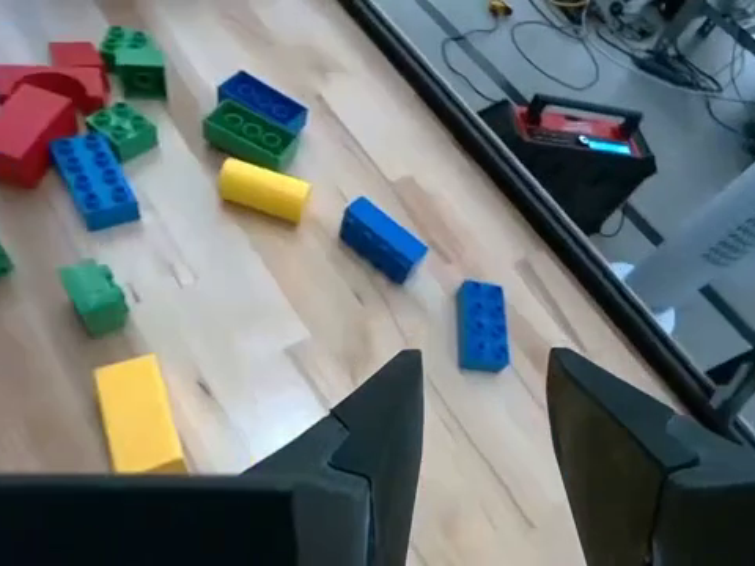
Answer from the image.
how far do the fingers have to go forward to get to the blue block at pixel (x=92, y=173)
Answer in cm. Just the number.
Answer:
23.9
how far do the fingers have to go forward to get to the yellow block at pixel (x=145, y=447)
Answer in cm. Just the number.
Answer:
11.1
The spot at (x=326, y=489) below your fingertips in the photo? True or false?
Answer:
true
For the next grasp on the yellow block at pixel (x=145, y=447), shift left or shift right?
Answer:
left
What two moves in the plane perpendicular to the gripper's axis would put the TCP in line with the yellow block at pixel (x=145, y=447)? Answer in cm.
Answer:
15.3 left, 10.7 down
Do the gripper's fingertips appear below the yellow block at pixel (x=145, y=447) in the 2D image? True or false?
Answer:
false
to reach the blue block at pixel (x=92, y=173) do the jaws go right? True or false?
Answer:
false
